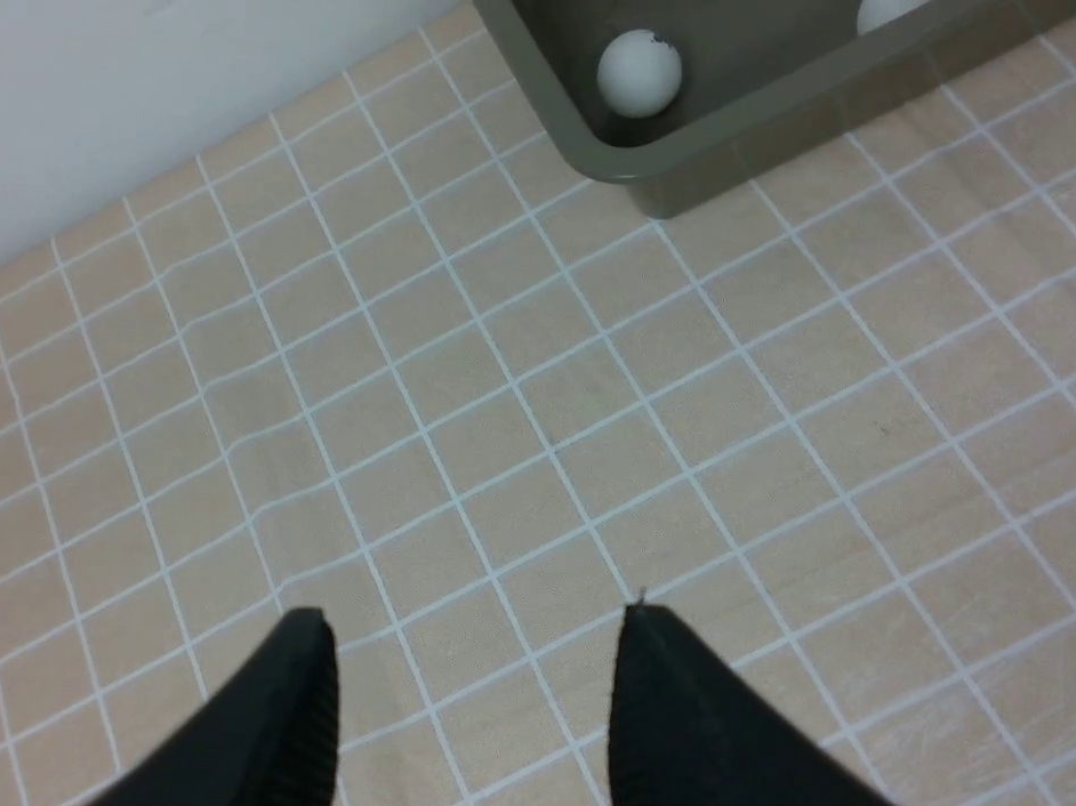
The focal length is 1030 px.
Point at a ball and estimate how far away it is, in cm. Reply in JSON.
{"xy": [636, 64], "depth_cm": 48.2}
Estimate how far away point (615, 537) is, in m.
0.442
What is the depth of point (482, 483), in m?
0.467
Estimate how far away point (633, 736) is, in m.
0.106
